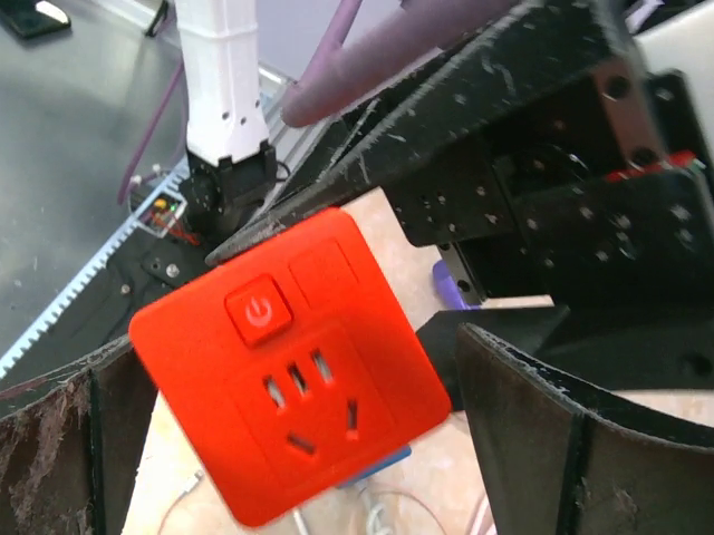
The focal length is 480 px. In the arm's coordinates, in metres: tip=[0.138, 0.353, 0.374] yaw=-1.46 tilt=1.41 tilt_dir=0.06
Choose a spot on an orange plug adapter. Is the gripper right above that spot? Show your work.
Orange plug adapter: at (280, 351)
Spot straight below the gripper: (308, 337)
Gap right in the image ~ -0.016 m
Gap up in the image ~ -0.017 m
Image right, in the arm's axes = (cos(yaw), sin(yaw)) = (cos(-1.46), sin(-1.46)) = (0.111, -0.994)
Image up, in the arm's axes = (-sin(yaw), cos(yaw)) = (0.994, 0.111)
Move = gap right * image right + gap up * image up = -0.016 * (0.111, -0.994) + (-0.017) * (0.994, 0.111) = (-0.019, 0.014) m
New position = tip + move = (0.138, 0.353) + (-0.019, 0.014) = (0.119, 0.367) m
Length of the move = sqrt((-0.019)**2 + 0.014**2) = 0.024 m
Lined up (within 0.02 m)? 0.024 >= 0.02, so no
